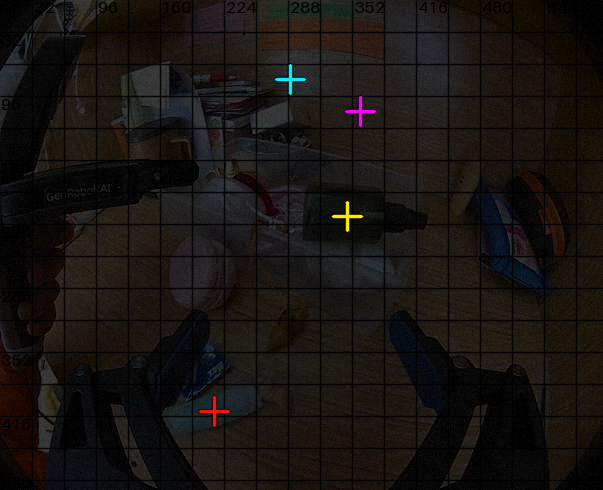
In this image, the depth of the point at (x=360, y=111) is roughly 12.5 inches.
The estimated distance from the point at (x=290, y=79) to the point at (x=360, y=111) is 5.1 inches.
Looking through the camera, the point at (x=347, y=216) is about 5.6 inches away.
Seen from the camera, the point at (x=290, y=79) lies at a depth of 12.4 inches.
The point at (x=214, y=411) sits 4.9 inches from the camera.
